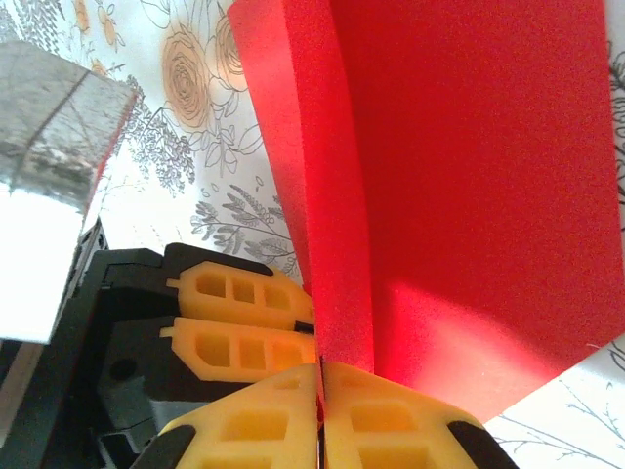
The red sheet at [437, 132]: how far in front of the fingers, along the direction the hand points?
I'd say 2 cm.
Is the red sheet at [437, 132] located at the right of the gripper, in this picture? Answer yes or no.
Yes
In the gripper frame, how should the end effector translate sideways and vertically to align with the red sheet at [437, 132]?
Move 3 cm right and 6 cm up.
